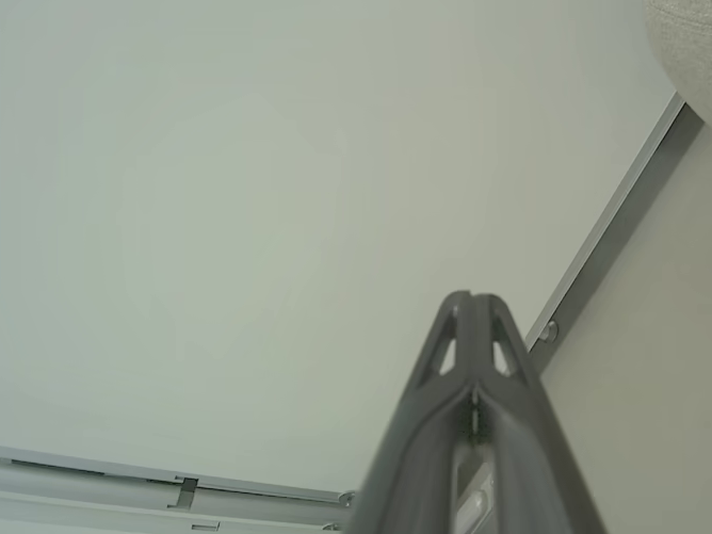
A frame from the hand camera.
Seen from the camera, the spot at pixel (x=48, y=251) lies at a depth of 26.4 in.
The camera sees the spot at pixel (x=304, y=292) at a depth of 28.1 in.
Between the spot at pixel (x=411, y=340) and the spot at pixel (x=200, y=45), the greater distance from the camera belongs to the spot at pixel (x=411, y=340).
